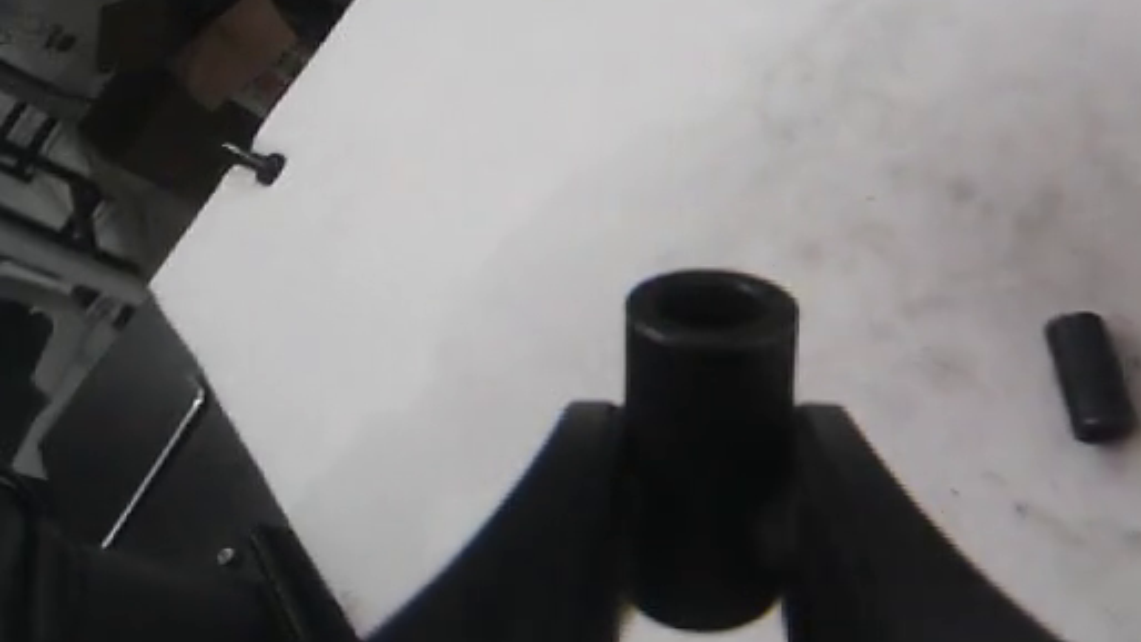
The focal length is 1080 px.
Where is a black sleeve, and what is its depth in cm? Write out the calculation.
Pixel: (711, 360)
Opposite edges: (703, 632), (712, 270)
Apparent size = sqrt((712 - 703)^2 + (632 - 270)^2) = 362 px
Real size: about 3.6 cm
Distance from the camera = focal length * real size / apparent size = 1080 * 3.6 / 362 = 10.7 cm
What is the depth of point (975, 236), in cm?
36.9
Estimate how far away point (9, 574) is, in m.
0.405
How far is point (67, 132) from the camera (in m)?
2.917
